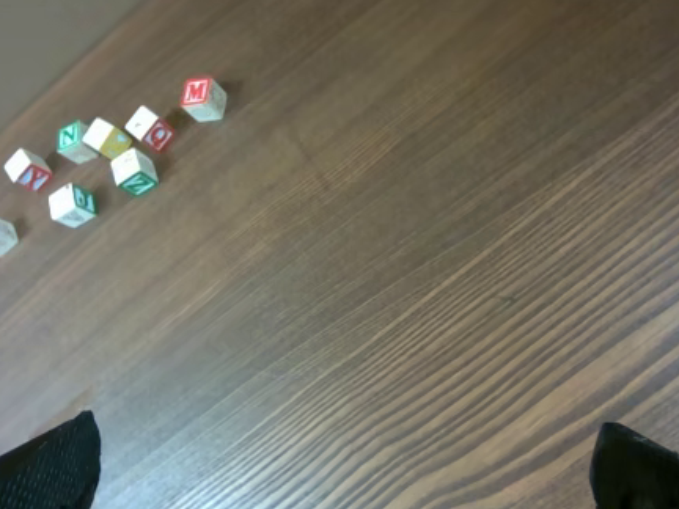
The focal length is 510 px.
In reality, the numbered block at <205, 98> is 1.7 inches wide.
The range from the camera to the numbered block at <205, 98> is 19.4 inches.
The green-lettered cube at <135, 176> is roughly 1.6 inches across.
